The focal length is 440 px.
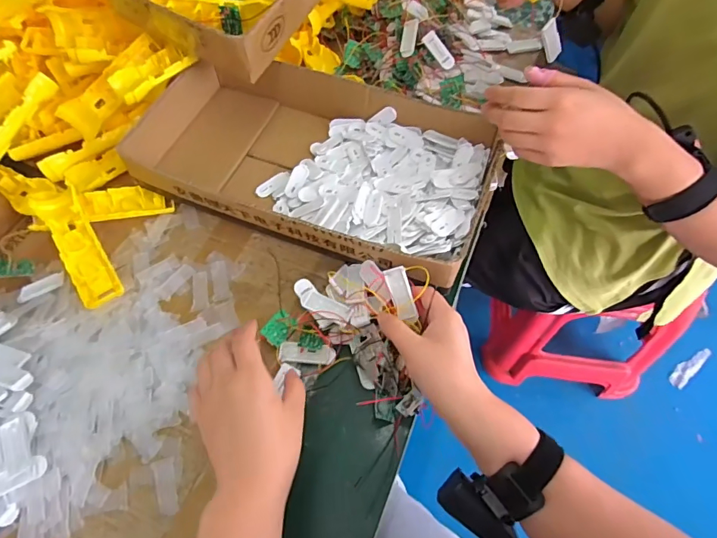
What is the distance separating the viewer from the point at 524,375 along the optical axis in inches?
45.14

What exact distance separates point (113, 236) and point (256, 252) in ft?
0.644

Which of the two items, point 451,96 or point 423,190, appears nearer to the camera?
point 423,190

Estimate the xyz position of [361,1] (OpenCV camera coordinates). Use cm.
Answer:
(0.4, -40.4, 66.8)

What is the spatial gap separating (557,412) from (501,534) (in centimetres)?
86.3

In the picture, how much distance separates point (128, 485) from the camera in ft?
1.353

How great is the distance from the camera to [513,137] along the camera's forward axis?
1.444 ft

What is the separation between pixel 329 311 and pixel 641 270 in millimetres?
492

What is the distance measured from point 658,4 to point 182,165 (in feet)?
2.059

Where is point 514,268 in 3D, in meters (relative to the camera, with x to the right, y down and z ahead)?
(0.254, -0.001, 0.722)

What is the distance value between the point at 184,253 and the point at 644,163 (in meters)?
0.500

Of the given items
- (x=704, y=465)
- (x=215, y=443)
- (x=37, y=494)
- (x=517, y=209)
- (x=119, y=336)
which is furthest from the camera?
(x=704, y=465)

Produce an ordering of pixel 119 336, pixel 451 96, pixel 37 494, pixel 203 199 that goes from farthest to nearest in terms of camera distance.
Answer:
pixel 451 96 > pixel 203 199 > pixel 119 336 > pixel 37 494

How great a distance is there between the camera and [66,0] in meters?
0.629

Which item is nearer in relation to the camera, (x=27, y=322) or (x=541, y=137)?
(x=541, y=137)

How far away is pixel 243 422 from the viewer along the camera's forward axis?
334 mm

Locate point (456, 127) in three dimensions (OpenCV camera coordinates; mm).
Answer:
(124, -180, 559)

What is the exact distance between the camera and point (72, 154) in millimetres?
590

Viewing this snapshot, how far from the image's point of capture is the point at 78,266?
0.500 metres

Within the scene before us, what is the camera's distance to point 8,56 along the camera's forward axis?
0.649 metres

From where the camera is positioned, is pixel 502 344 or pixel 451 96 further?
pixel 502 344

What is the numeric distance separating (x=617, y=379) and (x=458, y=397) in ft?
2.938

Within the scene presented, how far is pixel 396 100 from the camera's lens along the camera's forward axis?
1.855 feet
